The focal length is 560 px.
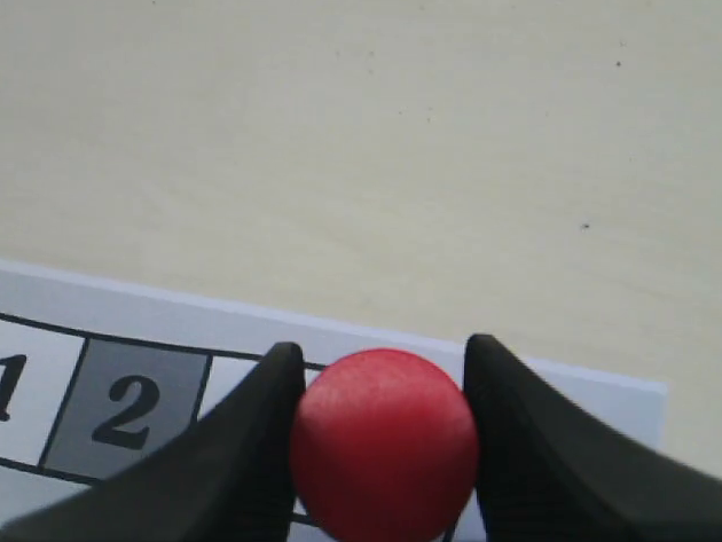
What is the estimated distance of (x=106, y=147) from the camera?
0.755ft

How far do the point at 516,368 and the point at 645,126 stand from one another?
16.0cm

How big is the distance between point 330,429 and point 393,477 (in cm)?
1.3

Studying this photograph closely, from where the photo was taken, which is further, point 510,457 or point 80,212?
point 80,212

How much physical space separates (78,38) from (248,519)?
25.0cm

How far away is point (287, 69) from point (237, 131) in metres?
0.036

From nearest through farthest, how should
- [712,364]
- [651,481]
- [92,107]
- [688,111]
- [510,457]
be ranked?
1. [651,481]
2. [510,457]
3. [712,364]
4. [688,111]
5. [92,107]

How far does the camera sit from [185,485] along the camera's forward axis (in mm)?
67

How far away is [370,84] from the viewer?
232 millimetres

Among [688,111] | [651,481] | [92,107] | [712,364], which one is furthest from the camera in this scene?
[92,107]

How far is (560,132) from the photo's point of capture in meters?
0.218

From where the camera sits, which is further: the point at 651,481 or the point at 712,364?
the point at 712,364

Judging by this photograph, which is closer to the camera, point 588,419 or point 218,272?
point 588,419

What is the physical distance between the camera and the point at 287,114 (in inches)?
9.06

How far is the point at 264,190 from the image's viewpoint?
21.8 centimetres

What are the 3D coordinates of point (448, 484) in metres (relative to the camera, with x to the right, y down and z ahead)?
(0.015, 0.036, 0.099)

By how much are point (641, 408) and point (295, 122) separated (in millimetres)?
162

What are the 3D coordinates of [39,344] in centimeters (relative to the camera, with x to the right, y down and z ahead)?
(-11.4, 2.6, 20.3)

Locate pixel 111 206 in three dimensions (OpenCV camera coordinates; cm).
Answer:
(-9.7, -2.5, 22.1)

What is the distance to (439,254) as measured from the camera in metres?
0.204

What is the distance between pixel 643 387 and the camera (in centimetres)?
18.3

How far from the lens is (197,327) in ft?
0.659

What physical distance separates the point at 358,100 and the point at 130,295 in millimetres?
117
